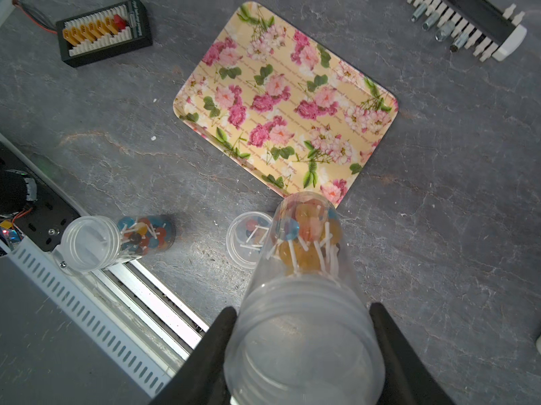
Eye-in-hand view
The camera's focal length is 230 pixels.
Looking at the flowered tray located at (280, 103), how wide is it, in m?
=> 0.30 m
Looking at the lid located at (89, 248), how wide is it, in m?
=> 0.06 m
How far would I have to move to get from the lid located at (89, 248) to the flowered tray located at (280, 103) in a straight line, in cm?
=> 29 cm
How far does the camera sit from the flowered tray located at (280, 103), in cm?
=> 36 cm
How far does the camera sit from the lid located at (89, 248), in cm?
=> 24 cm
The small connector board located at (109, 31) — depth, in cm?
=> 37 cm
